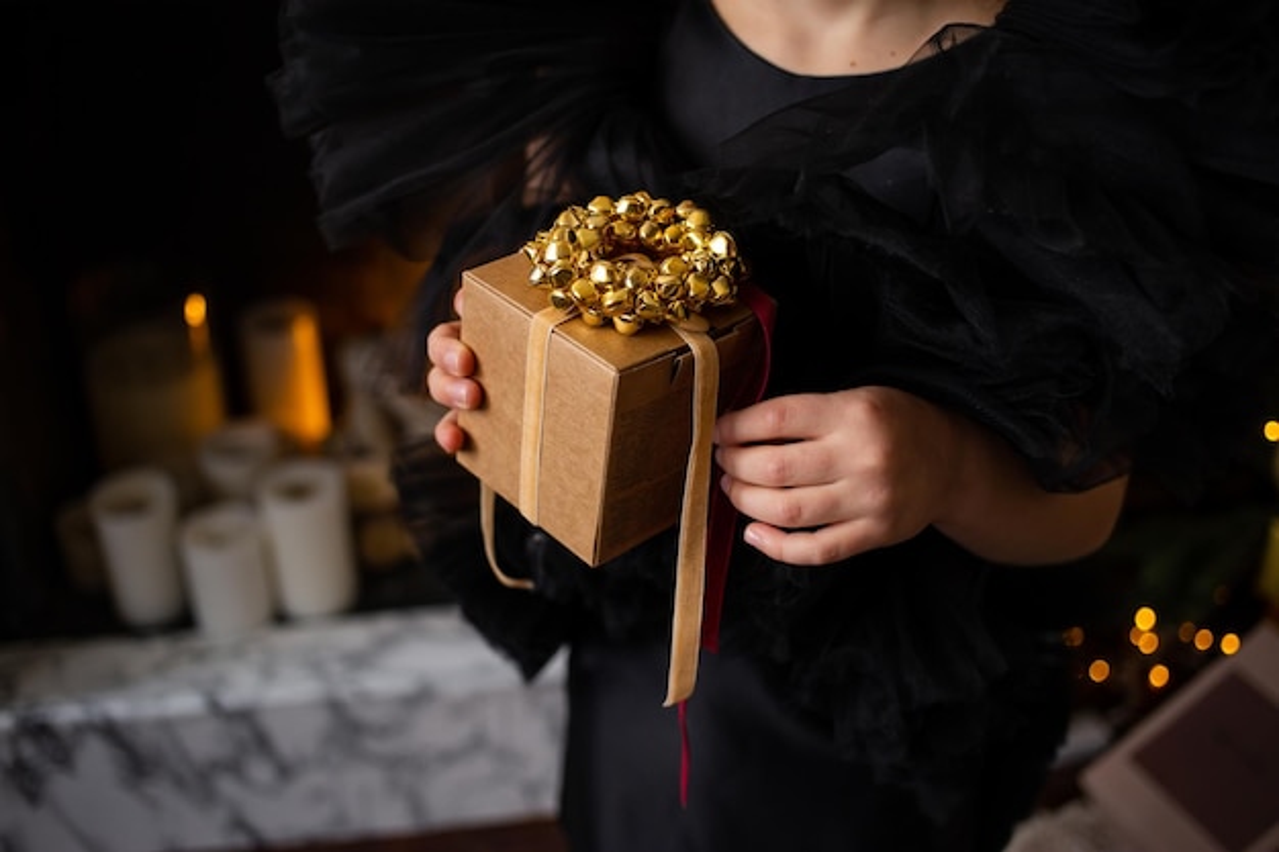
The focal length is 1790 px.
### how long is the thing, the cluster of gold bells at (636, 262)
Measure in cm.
9.0

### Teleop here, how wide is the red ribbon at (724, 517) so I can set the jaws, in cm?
1.1

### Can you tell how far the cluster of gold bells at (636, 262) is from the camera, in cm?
73.4

